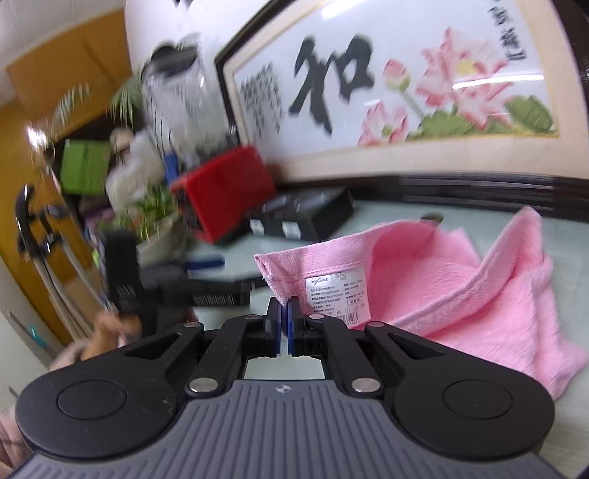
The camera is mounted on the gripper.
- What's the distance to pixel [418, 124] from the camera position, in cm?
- Around 33.3 cm.
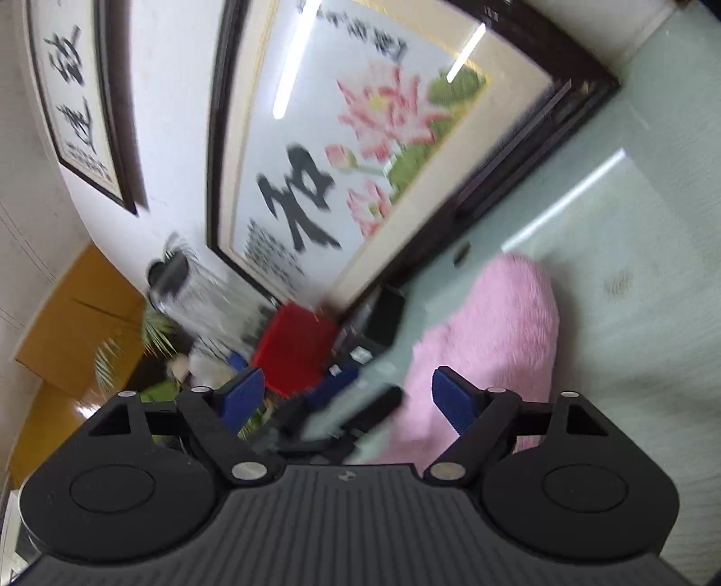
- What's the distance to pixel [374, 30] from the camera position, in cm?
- Around 28.4 cm.
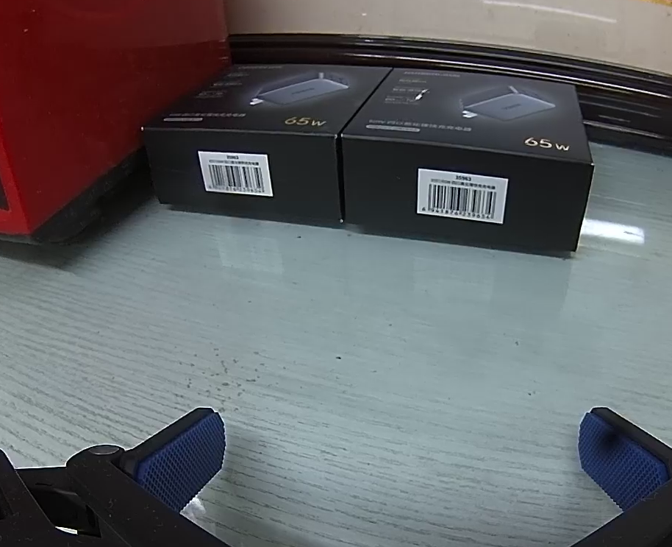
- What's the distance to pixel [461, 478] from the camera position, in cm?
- Around 14.7 cm.
